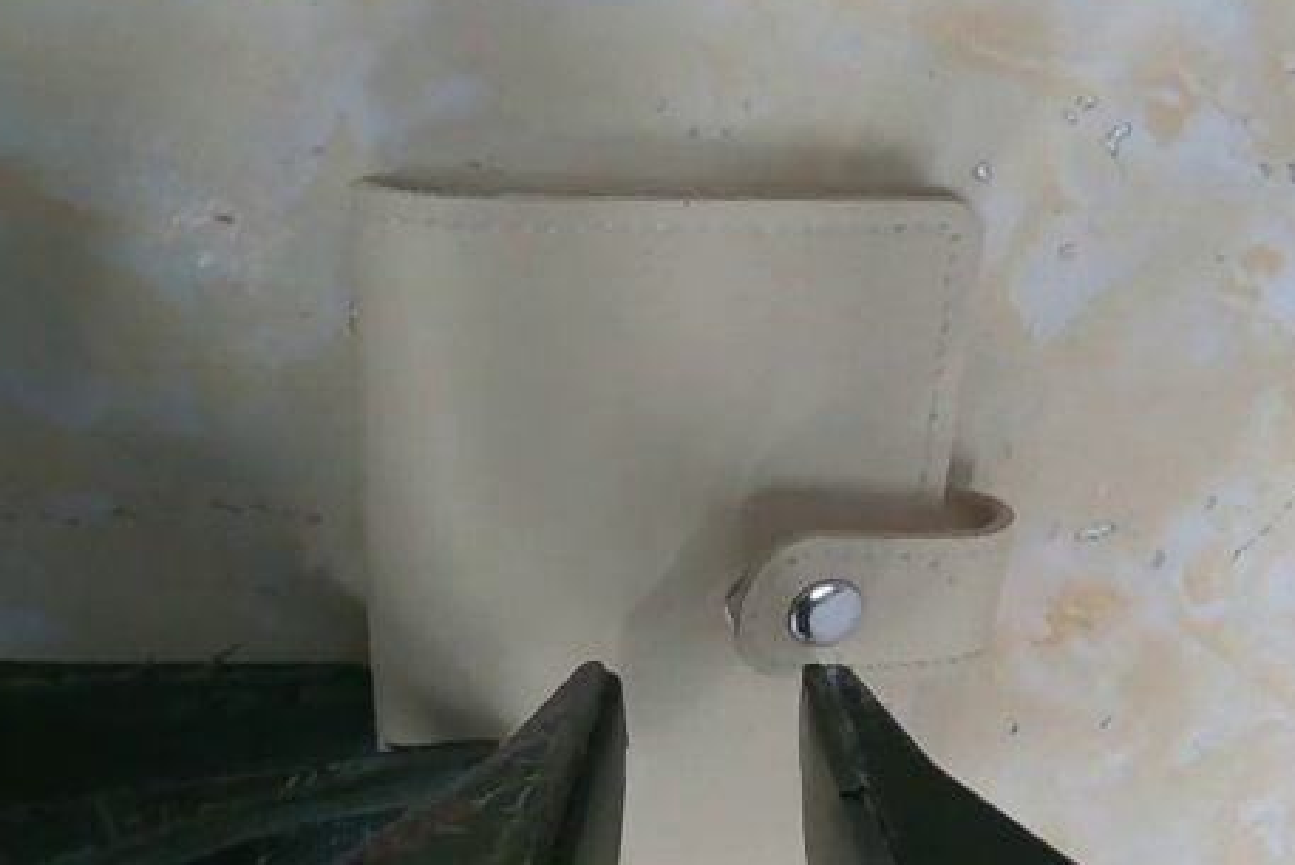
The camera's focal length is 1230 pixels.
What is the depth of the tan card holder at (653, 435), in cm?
15.9
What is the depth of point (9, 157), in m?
0.135
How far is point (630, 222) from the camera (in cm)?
14.0
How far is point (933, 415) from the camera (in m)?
0.160
